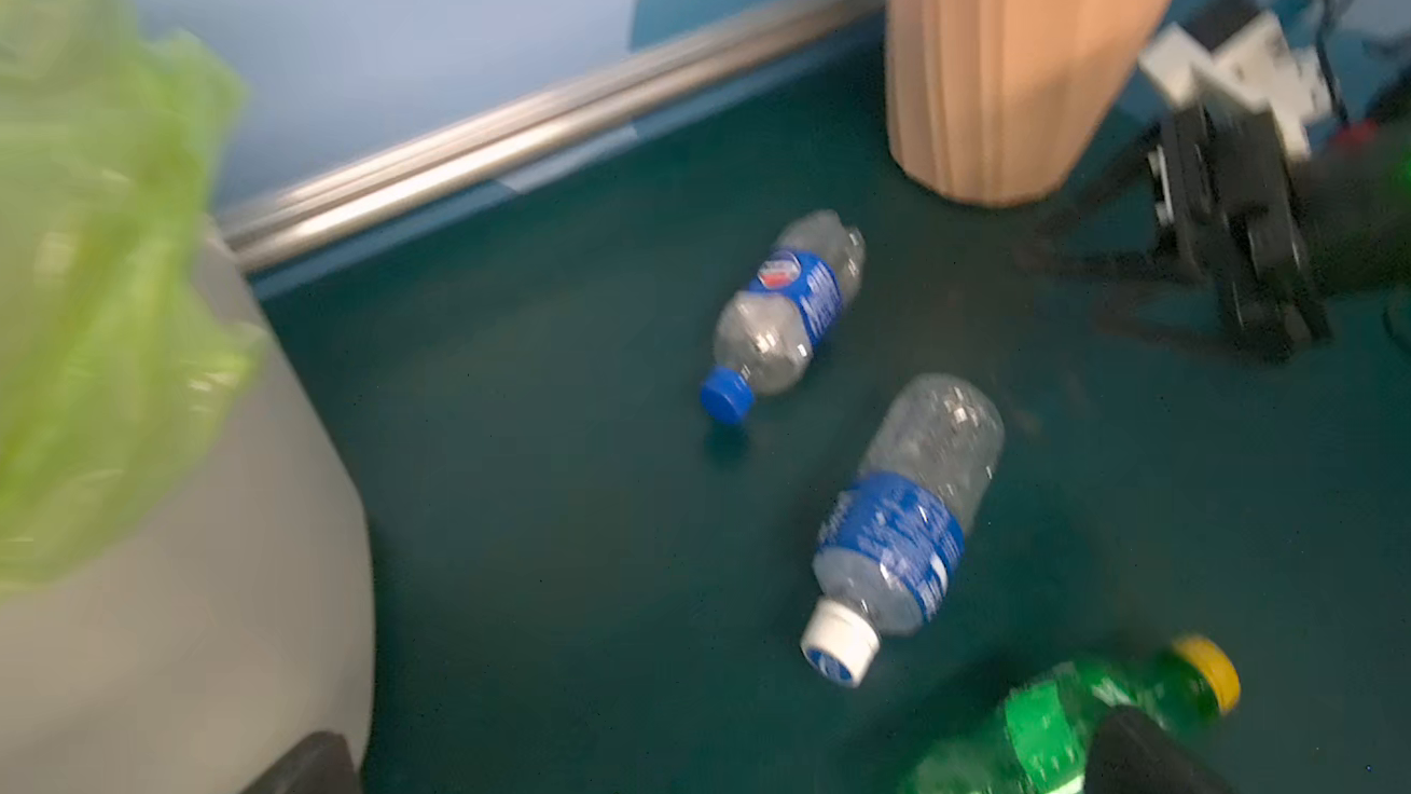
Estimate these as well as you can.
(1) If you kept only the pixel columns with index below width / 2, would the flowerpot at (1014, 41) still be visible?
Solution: no
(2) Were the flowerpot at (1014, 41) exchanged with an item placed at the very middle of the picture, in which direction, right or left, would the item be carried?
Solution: right
